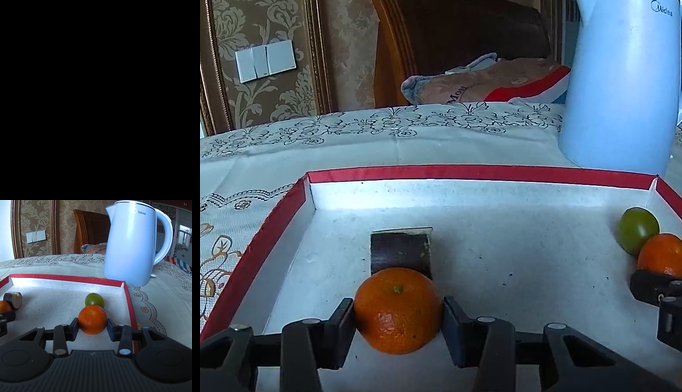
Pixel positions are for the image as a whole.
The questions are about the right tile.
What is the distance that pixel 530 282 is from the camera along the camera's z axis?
190 millimetres

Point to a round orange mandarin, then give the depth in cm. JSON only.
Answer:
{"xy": [398, 309], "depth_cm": 12.5}

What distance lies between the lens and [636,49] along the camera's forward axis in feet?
0.874

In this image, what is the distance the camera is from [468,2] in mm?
1368

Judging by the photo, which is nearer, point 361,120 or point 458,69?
point 361,120

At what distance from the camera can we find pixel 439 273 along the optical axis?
0.196 meters

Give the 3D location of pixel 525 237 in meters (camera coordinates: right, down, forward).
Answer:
(0.061, 0.028, 0.226)

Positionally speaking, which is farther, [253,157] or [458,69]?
[458,69]

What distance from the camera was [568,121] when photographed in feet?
1.189

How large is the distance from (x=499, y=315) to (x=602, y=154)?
9.62 inches

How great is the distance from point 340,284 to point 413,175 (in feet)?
0.336

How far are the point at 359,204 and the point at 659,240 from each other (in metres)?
0.223

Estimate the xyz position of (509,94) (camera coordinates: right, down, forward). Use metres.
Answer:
(0.244, -0.354, 1.077)

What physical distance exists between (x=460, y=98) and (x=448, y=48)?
1.394ft

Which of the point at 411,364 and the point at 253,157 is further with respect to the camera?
the point at 253,157

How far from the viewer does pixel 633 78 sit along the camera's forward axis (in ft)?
0.924

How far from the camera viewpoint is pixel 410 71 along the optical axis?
107.3 centimetres

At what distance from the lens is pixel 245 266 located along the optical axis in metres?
0.155
